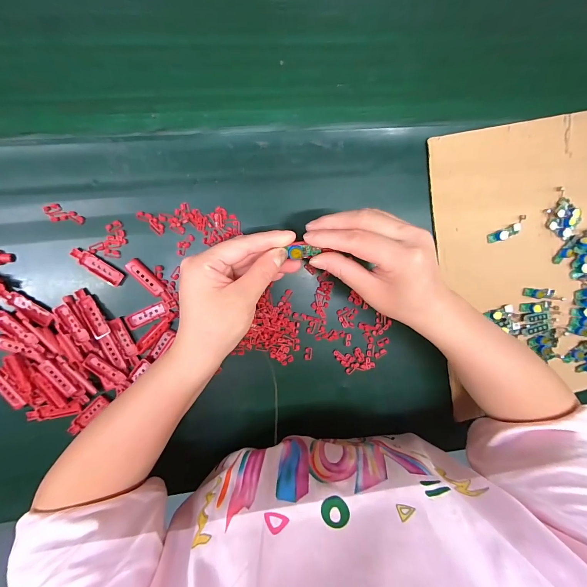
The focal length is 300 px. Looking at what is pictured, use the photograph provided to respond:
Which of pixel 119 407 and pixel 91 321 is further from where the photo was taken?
pixel 91 321

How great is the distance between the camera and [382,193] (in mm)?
337

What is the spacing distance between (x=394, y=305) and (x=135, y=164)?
28.6 cm

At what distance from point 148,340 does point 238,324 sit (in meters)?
0.152

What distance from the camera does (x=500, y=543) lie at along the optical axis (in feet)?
0.631

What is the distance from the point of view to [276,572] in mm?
181

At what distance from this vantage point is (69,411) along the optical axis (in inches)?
12.91

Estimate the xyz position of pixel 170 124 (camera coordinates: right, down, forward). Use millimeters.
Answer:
(-128, -176, 310)

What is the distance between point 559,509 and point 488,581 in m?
0.095

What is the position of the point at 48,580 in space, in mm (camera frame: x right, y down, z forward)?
(-165, 193, 201)

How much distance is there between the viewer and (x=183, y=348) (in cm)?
22.8

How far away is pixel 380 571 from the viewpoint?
0.582 feet

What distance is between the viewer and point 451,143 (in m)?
0.326

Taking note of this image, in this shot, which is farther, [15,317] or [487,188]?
[487,188]

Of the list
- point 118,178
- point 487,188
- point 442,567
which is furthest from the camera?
point 487,188

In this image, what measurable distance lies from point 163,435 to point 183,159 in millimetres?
266

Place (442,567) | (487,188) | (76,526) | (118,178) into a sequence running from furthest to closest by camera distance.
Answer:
(487,188) → (118,178) → (76,526) → (442,567)

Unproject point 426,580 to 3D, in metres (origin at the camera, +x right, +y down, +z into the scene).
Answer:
(0.076, 0.164, 0.170)

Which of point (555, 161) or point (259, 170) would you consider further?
point (555, 161)

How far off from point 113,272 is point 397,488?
329 millimetres

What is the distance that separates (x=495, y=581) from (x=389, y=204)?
31.8 cm

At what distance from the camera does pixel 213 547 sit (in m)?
0.206

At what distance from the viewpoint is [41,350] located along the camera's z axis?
1.009 ft
